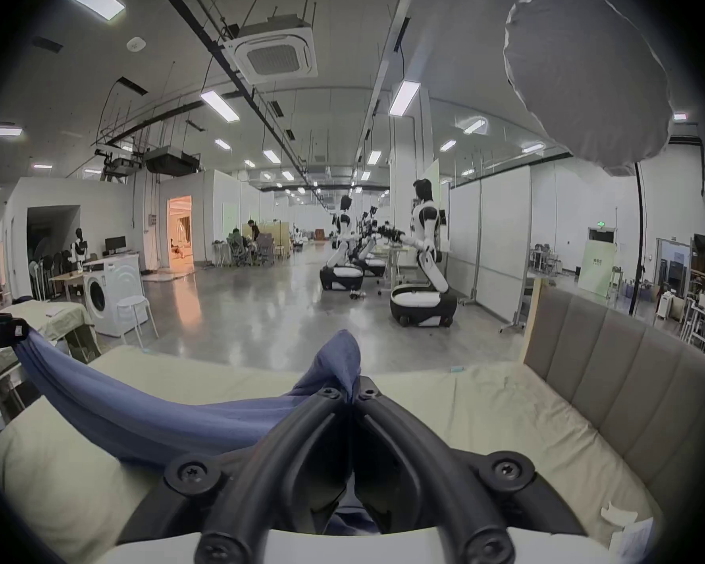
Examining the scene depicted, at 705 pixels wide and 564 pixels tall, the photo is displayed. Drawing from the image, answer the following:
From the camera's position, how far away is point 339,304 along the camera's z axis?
317.7 cm

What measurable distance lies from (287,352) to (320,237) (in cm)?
634.9

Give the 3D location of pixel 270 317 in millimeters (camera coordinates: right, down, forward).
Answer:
(-1010, 433, 2650)

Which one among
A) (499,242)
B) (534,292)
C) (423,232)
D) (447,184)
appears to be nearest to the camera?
(534,292)

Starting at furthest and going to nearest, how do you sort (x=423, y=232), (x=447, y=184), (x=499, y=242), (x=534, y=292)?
(x=447, y=184) > (x=499, y=242) > (x=423, y=232) > (x=534, y=292)

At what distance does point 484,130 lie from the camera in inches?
228.01

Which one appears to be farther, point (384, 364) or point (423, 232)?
point (423, 232)

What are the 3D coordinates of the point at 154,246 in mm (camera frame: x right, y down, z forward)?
(-6633, -1202, 5595)

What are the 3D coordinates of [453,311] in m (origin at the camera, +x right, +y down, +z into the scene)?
(1.081, 0.319, 2.265)

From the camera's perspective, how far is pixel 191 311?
2.631 m

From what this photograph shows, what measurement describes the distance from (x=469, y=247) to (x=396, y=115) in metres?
3.098

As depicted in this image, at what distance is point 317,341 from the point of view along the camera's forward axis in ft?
6.816

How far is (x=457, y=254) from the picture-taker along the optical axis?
11.699 feet

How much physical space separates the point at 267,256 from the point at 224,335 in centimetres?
490.0

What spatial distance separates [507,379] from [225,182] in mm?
8461

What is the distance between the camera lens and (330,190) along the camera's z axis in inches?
305.09

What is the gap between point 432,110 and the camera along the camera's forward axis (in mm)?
5501

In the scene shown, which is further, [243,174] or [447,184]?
[243,174]

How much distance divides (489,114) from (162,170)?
10438 millimetres

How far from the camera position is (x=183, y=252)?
678.8cm

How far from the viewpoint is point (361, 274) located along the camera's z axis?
380.3 cm

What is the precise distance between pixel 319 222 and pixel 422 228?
6092 millimetres

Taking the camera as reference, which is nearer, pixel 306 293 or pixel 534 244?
pixel 306 293
